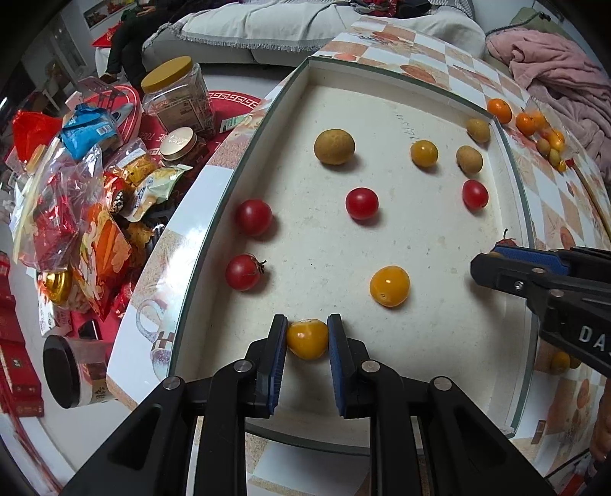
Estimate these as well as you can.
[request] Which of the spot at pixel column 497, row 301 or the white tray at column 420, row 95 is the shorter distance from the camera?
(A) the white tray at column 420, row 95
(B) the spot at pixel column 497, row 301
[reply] (B) the spot at pixel column 497, row 301
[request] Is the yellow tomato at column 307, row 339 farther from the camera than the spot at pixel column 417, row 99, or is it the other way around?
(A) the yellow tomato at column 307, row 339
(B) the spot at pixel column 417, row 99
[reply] (B) the spot at pixel column 417, row 99
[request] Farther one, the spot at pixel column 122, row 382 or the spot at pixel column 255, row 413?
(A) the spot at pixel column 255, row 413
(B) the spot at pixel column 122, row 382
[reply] (B) the spot at pixel column 122, row 382
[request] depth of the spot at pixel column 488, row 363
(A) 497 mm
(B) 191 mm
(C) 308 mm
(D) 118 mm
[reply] (D) 118 mm
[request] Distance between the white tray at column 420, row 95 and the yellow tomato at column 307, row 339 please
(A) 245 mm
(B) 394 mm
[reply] (A) 245 mm
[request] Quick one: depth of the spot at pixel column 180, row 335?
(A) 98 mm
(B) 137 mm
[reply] (A) 98 mm
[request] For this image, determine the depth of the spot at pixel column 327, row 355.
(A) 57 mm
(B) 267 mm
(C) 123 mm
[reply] (C) 123 mm
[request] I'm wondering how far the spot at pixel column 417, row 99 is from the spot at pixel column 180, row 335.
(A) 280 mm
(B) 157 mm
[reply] (A) 280 mm
